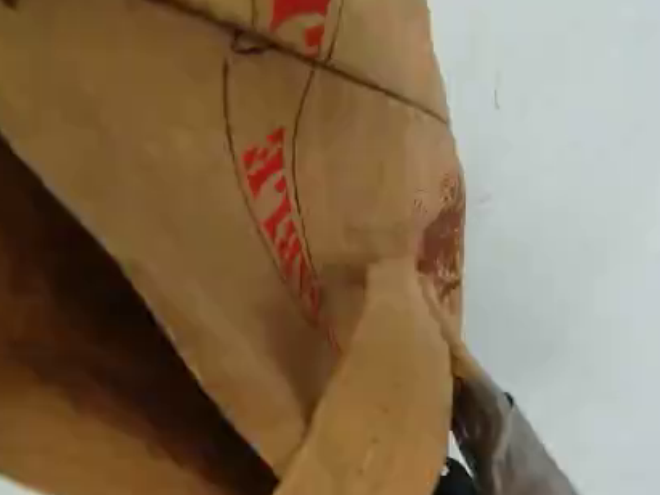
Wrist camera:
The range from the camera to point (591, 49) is 12.7 inches.
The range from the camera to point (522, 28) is 12.6 inches.
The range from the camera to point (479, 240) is 13.8 inches.
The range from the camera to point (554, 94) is 13.0 inches.
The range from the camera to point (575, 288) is 14.2 inches.
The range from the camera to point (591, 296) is 14.3 inches.
